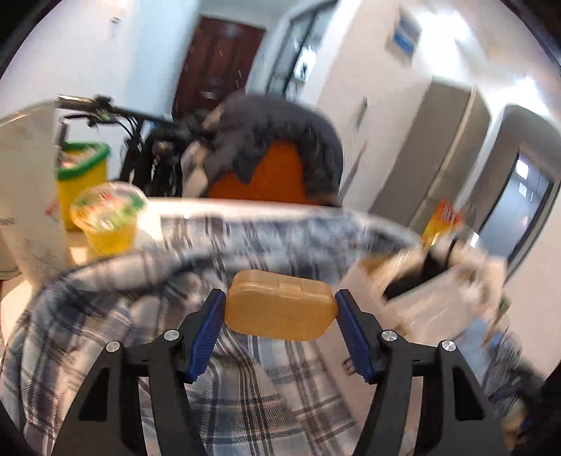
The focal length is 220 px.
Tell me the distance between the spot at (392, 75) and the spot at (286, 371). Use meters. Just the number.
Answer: 1.846
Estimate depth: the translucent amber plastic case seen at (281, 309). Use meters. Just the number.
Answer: 0.107
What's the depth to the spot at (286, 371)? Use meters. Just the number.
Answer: 0.160
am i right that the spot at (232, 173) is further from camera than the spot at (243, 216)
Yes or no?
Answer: Yes
